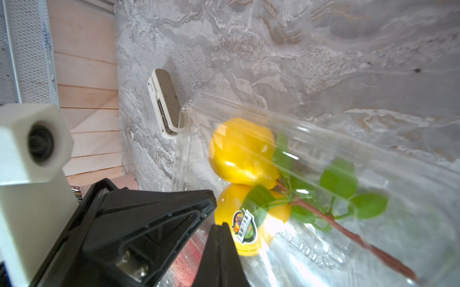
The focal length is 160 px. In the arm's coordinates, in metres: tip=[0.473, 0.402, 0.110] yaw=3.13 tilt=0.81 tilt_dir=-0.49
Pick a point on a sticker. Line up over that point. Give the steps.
Sticker: pixel (245, 228)
Where the gripper would land: (246, 215)
Gap right in the picture ≈ 0.000 m
Gap up in the picture ≈ -0.009 m
Picture right, in the arm's axes = (cos(yaw), sin(yaw)) = (cos(3.13), sin(3.13)) = (-1.000, 0.012)
Picture up, in the arm's axes = (-sin(yaw), cos(yaw)) = (-0.012, -1.000)
Move = gap right × picture right + gap up × picture up = 0.000 × (-1.000, 0.012) + (-0.009) × (-0.012, -1.000) = (0.000, 0.009) m
New position = tip + move = (0.473, 0.402) + (0.000, 0.009) = (0.473, 0.411) m
Length of the move = √(0.000² + 0.009²) = 0.009 m
Lined up already (within 0.02 m)? 0.009 < 0.02, so yes
